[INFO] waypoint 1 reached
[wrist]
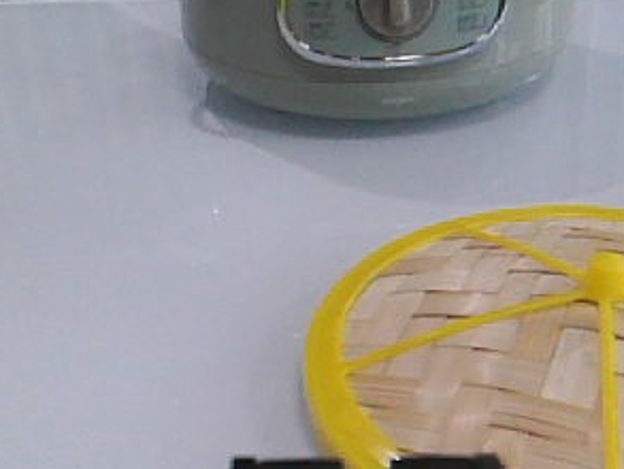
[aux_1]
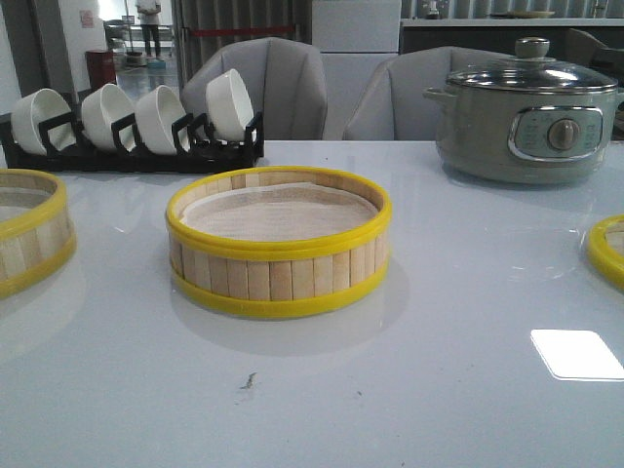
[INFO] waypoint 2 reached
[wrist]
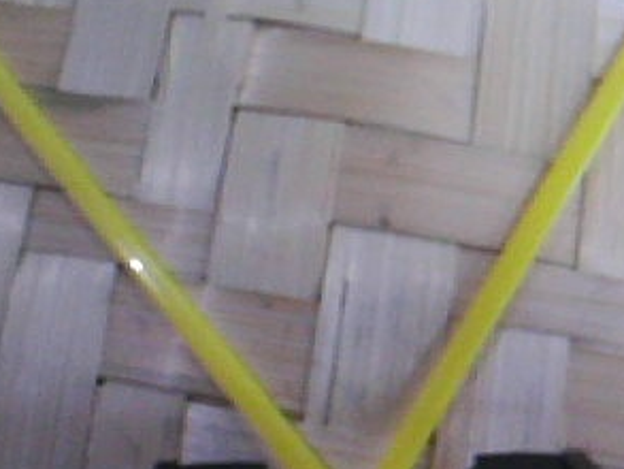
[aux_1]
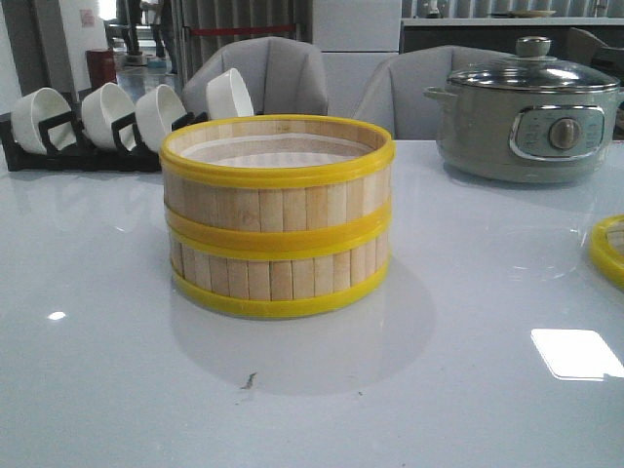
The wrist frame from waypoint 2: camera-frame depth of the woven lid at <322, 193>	14.7 centimeters
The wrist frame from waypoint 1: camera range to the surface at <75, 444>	38.4 centimeters
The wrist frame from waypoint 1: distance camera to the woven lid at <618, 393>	33.8 centimeters
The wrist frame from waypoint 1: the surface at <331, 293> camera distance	43.1 centimeters
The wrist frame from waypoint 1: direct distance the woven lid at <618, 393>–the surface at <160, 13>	59.0 centimeters
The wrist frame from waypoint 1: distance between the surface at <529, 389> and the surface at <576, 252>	9.1 centimeters
